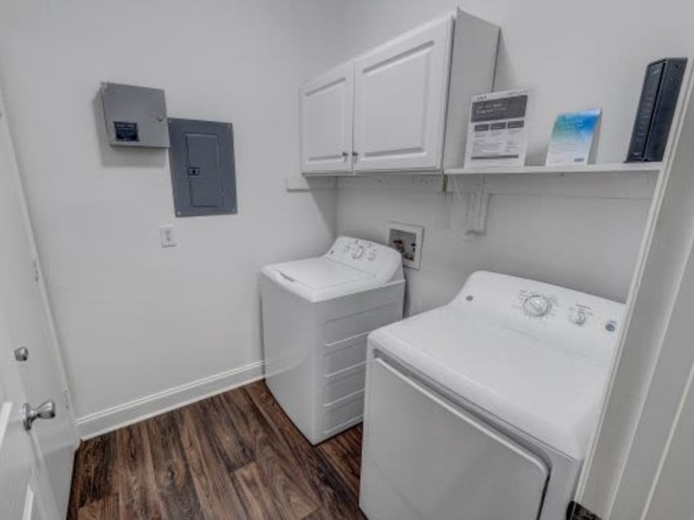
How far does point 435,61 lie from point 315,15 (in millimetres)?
1223

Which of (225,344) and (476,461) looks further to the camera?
(225,344)

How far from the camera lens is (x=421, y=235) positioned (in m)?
1.88

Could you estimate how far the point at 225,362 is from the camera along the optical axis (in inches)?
89.1

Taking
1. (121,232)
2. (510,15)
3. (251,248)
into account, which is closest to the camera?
(510,15)

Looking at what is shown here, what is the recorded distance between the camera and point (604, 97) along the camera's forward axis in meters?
1.15

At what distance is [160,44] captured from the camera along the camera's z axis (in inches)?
66.5

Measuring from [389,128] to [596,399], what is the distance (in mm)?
1247

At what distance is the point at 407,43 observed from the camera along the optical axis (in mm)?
1381

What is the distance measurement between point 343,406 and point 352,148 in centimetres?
141

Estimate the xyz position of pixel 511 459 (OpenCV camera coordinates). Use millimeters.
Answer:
(408, 496, 839)

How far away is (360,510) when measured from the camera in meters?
1.51

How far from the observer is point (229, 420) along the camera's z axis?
2028 millimetres

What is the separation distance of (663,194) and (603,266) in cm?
103

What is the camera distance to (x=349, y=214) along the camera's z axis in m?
2.38

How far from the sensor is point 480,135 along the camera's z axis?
1.29 metres

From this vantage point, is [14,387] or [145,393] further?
[145,393]

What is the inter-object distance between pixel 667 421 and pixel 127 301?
7.04ft

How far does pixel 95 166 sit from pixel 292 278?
1086 millimetres

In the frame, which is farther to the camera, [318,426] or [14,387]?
[318,426]

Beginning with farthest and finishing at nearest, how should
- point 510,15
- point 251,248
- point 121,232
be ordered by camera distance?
1. point 251,248
2. point 121,232
3. point 510,15

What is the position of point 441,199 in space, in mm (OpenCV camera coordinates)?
(487, -313, 1747)

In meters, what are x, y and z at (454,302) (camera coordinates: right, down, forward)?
(0.47, 0.18, 1.47)
